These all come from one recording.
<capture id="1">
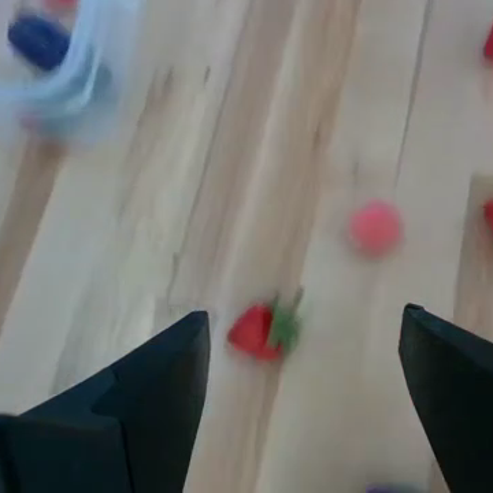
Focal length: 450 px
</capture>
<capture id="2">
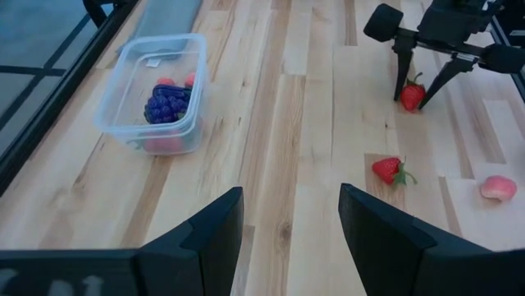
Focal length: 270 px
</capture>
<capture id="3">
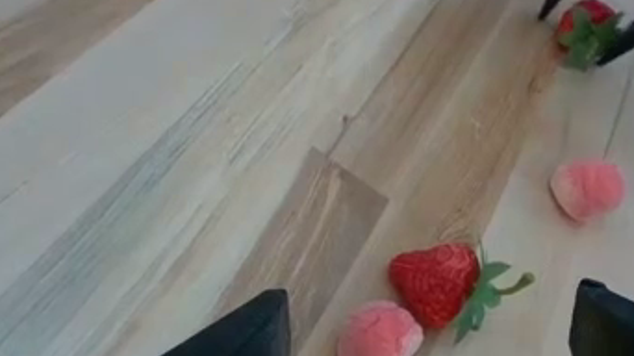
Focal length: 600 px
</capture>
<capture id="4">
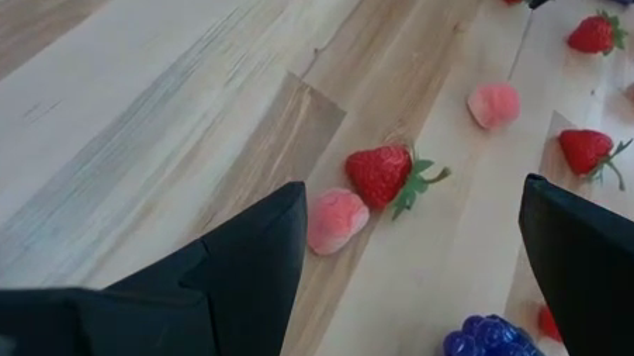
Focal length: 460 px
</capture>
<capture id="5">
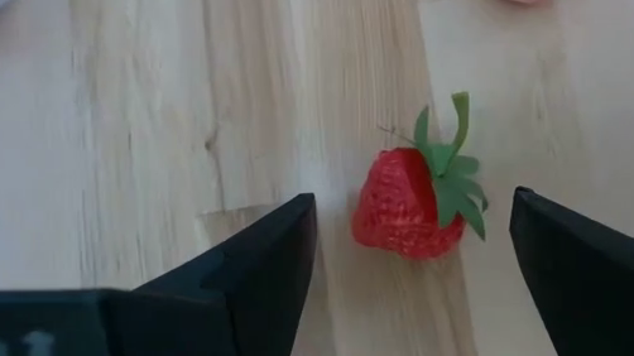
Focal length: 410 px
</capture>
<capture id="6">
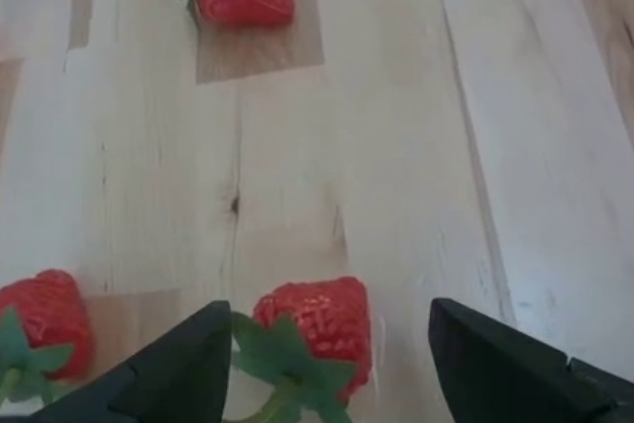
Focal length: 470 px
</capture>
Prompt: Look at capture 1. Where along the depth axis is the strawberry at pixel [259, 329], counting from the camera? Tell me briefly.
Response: The scene depth at the strawberry at pixel [259, 329] is 23.2cm.

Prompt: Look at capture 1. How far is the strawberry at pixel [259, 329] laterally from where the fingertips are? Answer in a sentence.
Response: For the fingers to line up with the strawberry at pixel [259, 329], the hand should shift 1.1cm left.

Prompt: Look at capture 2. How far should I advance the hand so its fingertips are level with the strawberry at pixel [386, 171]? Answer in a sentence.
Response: The forward offset of the strawberry at pixel [386, 171] from the gripper's fingertips along the gripper's axis is 19.8cm.

